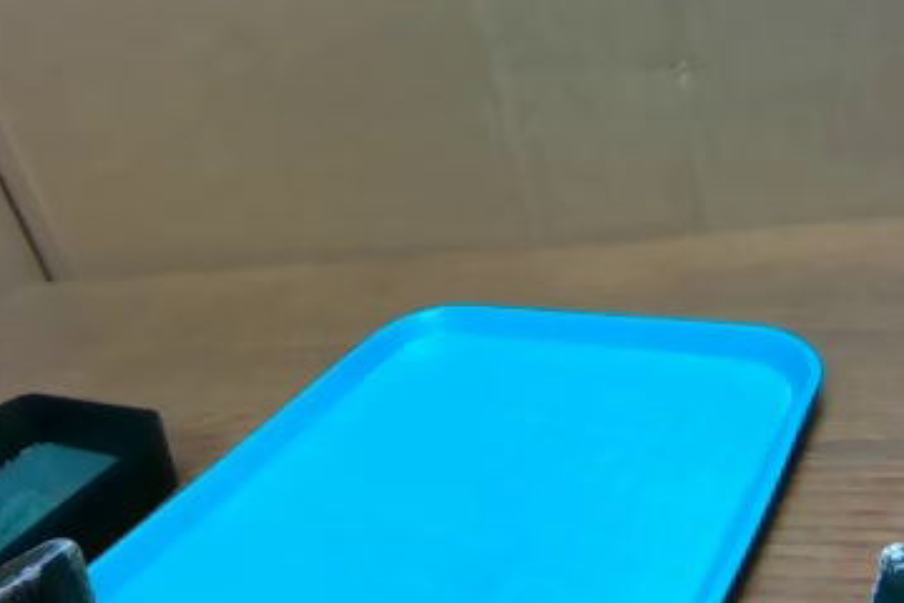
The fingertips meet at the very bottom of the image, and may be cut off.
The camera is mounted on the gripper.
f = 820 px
The left/right gap between the gripper fingers and the blue tray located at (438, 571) measures 2 centimetres left.
The along-axis distance from the fingertips to the blue tray works out to 21 centimetres.
